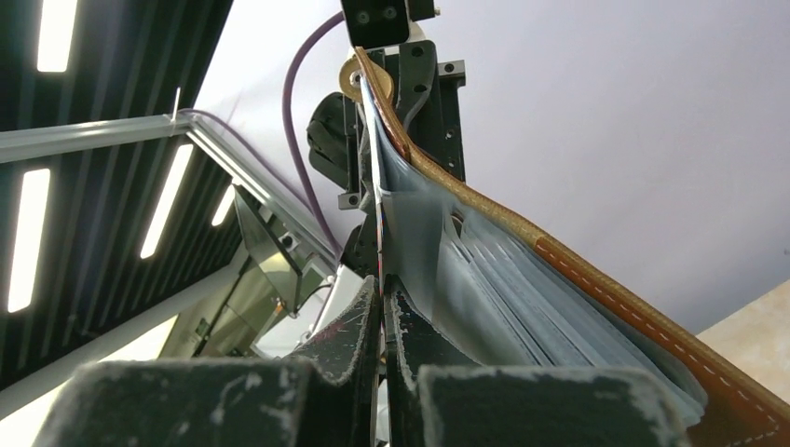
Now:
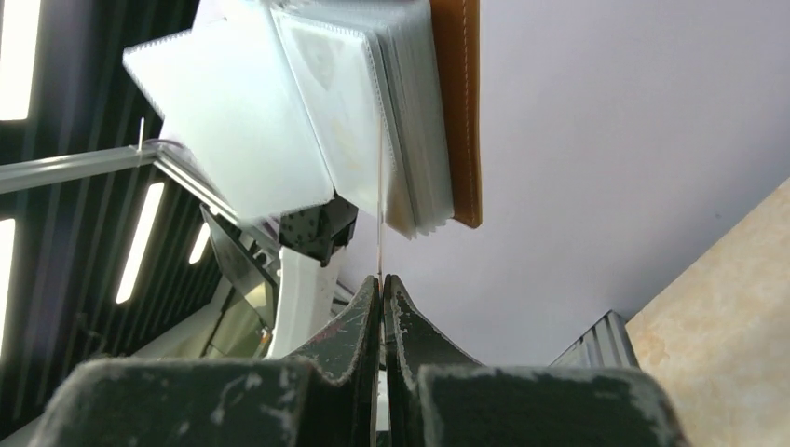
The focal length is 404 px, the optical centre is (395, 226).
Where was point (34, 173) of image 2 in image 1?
[70, 138]
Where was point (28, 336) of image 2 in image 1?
[57, 283]
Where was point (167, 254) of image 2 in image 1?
[191, 216]
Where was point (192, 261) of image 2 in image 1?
[214, 223]
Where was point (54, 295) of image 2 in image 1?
[82, 246]
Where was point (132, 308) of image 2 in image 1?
[155, 264]
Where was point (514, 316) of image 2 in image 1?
hidden
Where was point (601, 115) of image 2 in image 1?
[667, 131]
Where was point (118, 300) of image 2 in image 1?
[142, 255]
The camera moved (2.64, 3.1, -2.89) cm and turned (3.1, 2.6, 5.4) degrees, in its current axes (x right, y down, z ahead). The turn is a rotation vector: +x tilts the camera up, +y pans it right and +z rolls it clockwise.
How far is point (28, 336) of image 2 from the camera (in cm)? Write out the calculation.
In image 1: (57, 283)
Lens distortion: small
Without the rotation = (57, 283) rotated by (-3.1, -2.6, -5.4) degrees = (29, 343)
Shift in y = 343 - 336 = 7 px, too small to triangulate
Estimated depth ≈ 283.8 cm
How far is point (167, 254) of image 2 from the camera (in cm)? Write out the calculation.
In image 1: (191, 216)
Lens distortion: small
Without the rotation = (191, 216) rotated by (-3.1, -2.6, -5.4) degrees = (168, 258)
Shift in y = 258 - 254 = 4 px, too small to triangulate
Estimated depth ≈ 366.2 cm
